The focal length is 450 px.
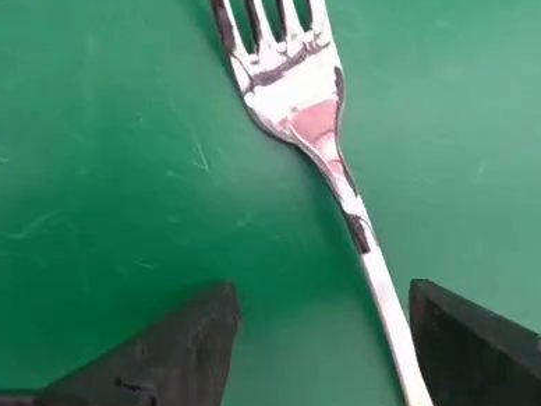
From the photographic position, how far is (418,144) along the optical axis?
0.124 m

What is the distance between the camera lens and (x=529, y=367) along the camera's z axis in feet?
0.205

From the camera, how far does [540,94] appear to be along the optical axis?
131 mm

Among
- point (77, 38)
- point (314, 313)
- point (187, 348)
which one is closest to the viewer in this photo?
point (187, 348)

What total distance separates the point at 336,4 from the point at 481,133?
0.055 m

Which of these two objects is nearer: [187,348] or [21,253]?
[187,348]

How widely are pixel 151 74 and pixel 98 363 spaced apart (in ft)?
0.218

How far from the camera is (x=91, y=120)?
104 mm

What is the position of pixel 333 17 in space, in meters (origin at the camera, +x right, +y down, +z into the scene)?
(0.016, -0.046, 0.113)

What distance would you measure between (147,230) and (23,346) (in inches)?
1.64

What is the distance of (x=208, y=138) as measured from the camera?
0.110 m

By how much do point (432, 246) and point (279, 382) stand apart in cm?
5.9

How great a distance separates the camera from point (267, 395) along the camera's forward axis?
0.396 feet

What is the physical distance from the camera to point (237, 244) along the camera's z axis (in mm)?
113

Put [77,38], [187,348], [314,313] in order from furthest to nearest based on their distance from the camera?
1. [314,313]
2. [77,38]
3. [187,348]

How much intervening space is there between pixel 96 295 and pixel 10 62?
5.5 centimetres

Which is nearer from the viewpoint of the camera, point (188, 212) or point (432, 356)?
point (432, 356)

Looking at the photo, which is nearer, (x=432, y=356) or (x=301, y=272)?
(x=432, y=356)

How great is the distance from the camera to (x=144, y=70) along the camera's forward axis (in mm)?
105

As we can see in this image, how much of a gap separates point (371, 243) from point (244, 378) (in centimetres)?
4.9

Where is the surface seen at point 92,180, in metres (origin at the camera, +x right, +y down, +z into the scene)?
(-0.041, -0.005, 0.105)

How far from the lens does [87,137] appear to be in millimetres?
104

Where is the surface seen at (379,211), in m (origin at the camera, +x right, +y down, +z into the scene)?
(0.030, 0.002, 0.125)
